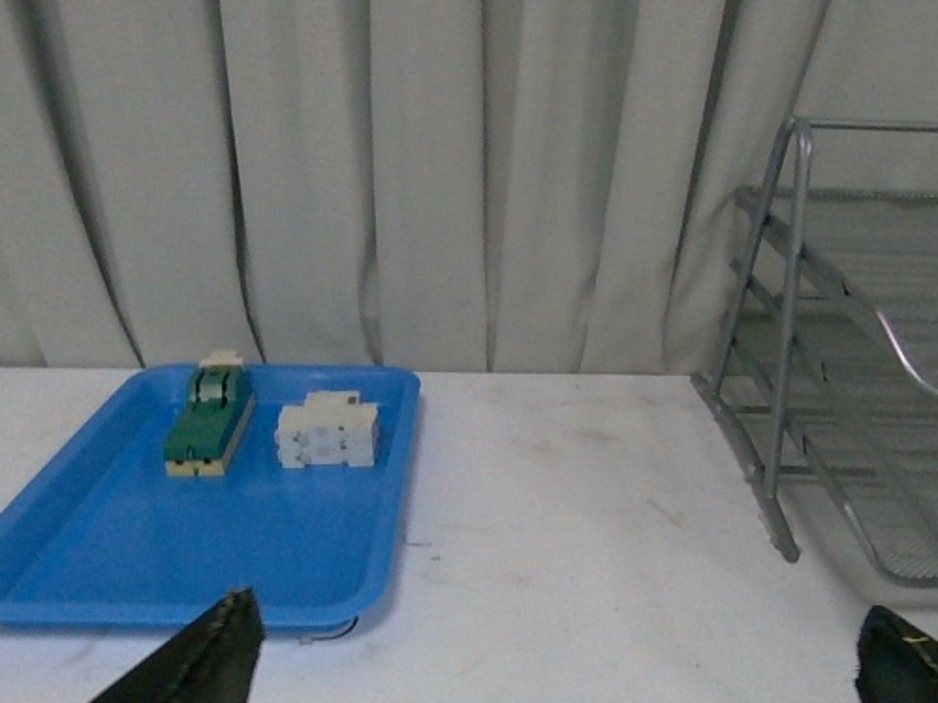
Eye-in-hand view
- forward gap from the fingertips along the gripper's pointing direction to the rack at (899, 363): 27.9 cm
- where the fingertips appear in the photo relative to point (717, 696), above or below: above
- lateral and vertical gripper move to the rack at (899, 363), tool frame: 21.1 cm right, 9.0 cm down
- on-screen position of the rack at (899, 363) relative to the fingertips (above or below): above
